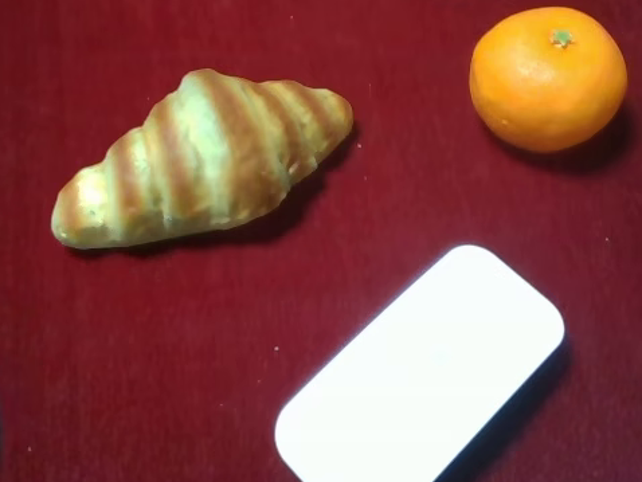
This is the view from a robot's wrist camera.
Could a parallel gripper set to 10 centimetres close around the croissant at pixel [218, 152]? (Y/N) Y.
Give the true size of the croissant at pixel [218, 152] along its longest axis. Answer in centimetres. 11.9 centimetres.
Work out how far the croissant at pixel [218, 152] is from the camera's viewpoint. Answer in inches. 14.6 inches.
